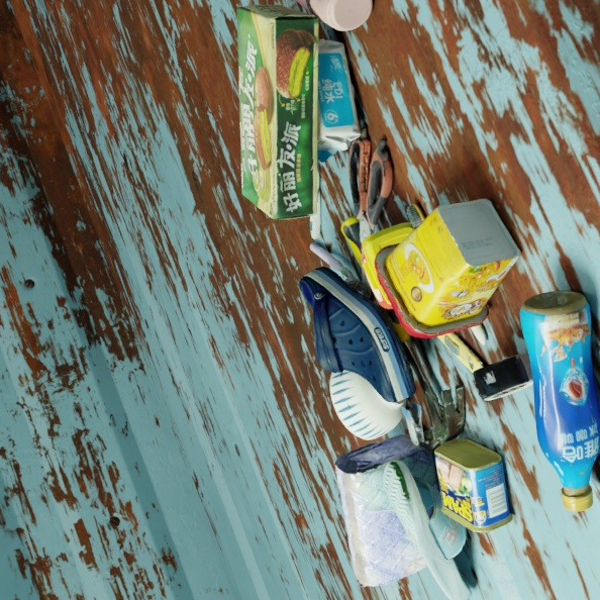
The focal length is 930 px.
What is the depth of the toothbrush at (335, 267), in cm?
133.3
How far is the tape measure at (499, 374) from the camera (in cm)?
97.6
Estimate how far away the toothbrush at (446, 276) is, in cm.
107.1
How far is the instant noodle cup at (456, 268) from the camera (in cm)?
97.3
